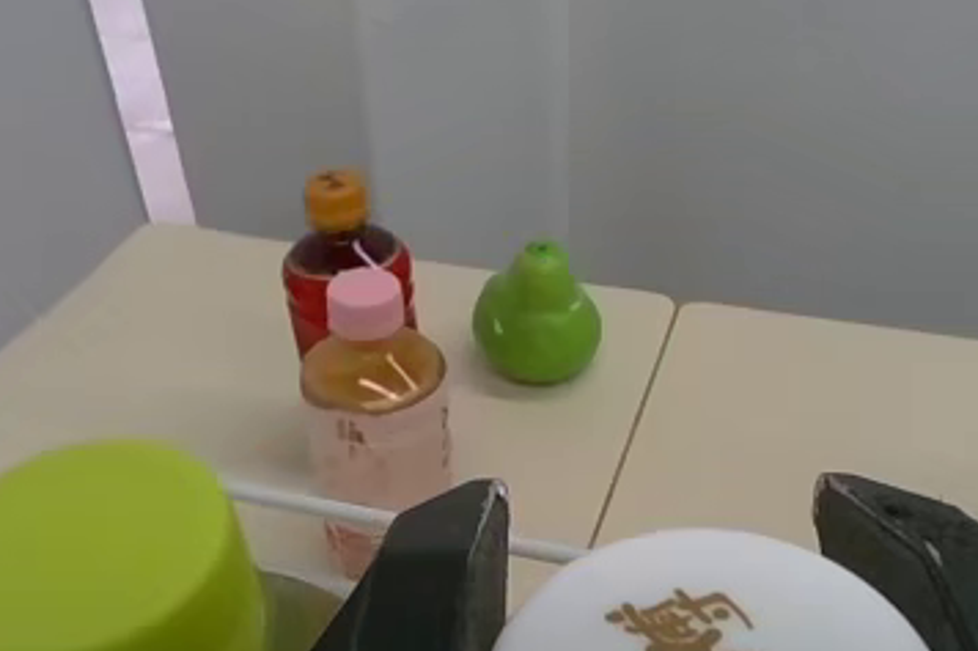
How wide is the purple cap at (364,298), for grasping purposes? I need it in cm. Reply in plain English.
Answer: About 2.9 centimeters, judging by the image.
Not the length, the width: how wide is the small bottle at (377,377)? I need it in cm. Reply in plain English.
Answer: I'd say 5.6 centimeters.
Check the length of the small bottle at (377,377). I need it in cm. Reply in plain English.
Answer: It comes to about 10.1 centimeters.
